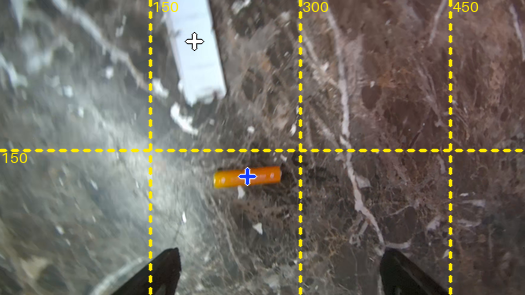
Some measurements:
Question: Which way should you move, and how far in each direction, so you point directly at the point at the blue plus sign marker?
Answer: 0.8 inches left, 0.4 inches up

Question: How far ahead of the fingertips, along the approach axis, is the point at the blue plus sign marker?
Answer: 1.9 inches

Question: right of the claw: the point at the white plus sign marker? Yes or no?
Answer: No

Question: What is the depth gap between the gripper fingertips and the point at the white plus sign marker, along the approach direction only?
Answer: 2.9 inches

